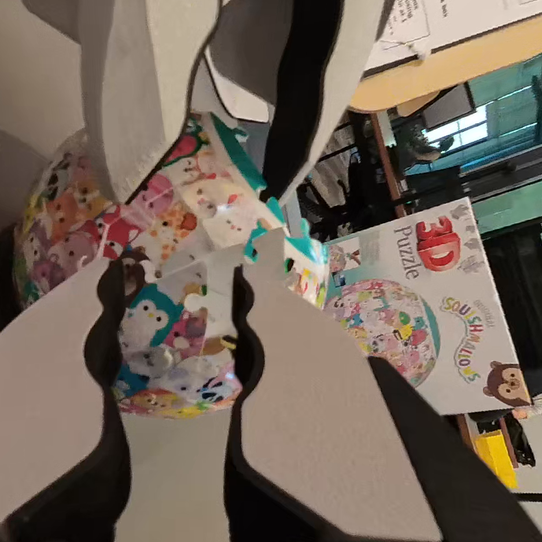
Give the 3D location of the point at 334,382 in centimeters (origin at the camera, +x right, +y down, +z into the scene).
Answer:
(1.1, 2.1, 8.9)

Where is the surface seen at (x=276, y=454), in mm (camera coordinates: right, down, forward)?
(0, 29, 72)

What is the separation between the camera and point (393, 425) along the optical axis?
0.267 ft

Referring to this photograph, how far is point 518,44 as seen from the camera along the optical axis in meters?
0.51

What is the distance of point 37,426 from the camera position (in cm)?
6.8

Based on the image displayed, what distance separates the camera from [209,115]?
160 mm

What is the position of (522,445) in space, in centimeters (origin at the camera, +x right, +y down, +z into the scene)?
(178.9, 132.2, 379.1)

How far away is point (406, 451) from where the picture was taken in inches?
3.03

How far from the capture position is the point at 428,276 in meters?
0.48

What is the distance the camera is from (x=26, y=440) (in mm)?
66

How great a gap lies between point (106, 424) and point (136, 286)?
2.70 inches

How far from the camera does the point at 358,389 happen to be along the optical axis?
0.290ft

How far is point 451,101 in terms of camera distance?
136.02 inches
